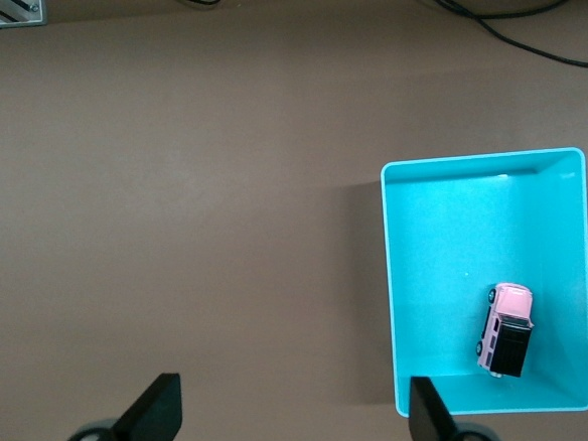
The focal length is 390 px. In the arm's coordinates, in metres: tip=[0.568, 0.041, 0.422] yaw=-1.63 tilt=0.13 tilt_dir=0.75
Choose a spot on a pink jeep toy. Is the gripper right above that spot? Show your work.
Pink jeep toy: pixel (501, 346)
Going straight down, the gripper lands at: (341, 275)
Gap right in the image ~ 0.219 m
Gap up in the image ~ -0.094 m
Image right, in the arm's axes = (cos(yaw), sin(yaw)) = (cos(-1.63), sin(-1.63)) = (-0.059, -0.998)
Image up, in the arm's axes = (-sin(yaw), cos(yaw)) = (0.998, -0.059)
Move = gap right * image right + gap up * image up = 0.219 * (-0.059, -0.998) + (-0.094) * (0.998, -0.059) = (-0.107, -0.213) m
Goal = tip + move = (0.568, 0.041) + (-0.107, -0.213) = (0.461, -0.172) m
Length of the move = sqrt((-0.107)**2 + (-0.213)**2) = 0.238 m
Lined up (within 0.02 m)? 0.238 >= 0.02, so no
